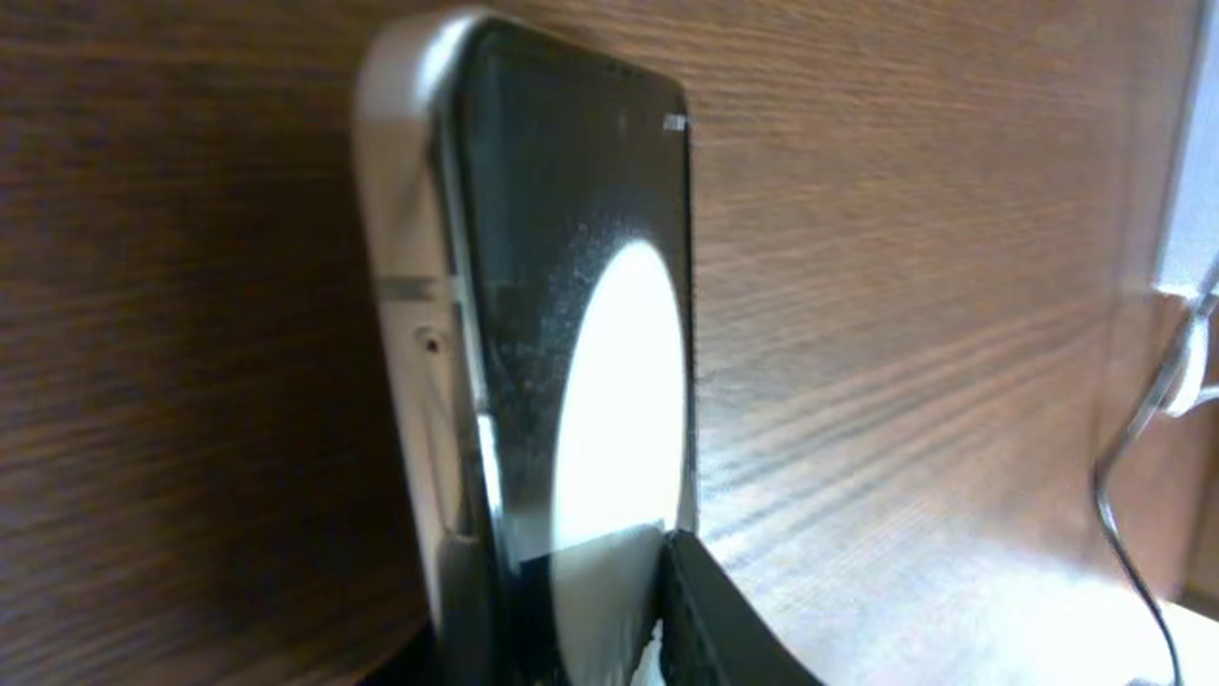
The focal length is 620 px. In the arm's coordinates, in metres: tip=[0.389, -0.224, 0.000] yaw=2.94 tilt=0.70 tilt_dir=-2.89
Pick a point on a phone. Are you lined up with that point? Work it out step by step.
Phone: at (522, 134)
Spot straight below the gripper: (605, 563)
Error right in the image: about -0.018 m
Error up in the image: about 0.061 m
Image right, in the arm's axes = (cos(yaw), sin(yaw)) = (cos(2.94), sin(2.94)) = (-0.980, 0.200)
Image up, in the arm's axes = (-sin(yaw), cos(yaw)) = (-0.200, -0.980)
Move = error right * image right + error up * image up = -0.018 * (-0.980, 0.200) + 0.061 * (-0.200, -0.980) = (0.005, -0.063) m
Target = tip + move = (0.389, -0.224) + (0.005, -0.063) = (0.394, -0.287) m
Distance to move = sqrt(0.005^2 + (-0.063)^2) = 0.063 m
Lined up (within 0.02 m)? 0.063 >= 0.02, so no
